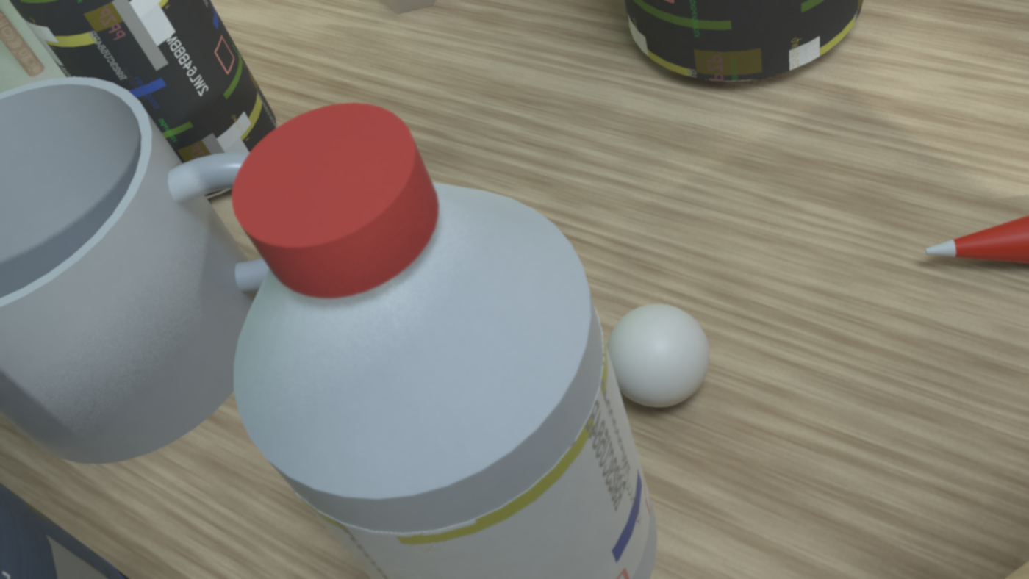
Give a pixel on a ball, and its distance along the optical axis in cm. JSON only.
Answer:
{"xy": [658, 355], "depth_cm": 26.8}

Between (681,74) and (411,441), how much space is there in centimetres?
22.7

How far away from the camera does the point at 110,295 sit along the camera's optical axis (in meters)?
0.28

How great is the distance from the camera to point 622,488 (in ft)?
0.73

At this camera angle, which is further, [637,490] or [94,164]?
[94,164]

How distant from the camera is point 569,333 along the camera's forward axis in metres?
0.18

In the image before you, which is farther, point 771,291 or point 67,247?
point 67,247

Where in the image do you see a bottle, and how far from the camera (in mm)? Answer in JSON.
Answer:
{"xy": [431, 365], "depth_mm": 171}

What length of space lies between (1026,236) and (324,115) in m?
0.20

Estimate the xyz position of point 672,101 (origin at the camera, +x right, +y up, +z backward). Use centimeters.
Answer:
(5.3, 6.4, -35.6)

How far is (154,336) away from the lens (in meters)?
0.29

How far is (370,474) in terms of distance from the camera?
176 millimetres

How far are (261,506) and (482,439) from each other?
0.14 meters

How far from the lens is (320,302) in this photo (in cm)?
16.9

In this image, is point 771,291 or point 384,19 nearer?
point 771,291

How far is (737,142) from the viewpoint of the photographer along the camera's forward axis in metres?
0.34

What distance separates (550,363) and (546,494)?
0.03 m

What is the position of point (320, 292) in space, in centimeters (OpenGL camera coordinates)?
(-3.0, -0.1, -16.4)

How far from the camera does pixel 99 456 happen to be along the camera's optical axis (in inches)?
12.46
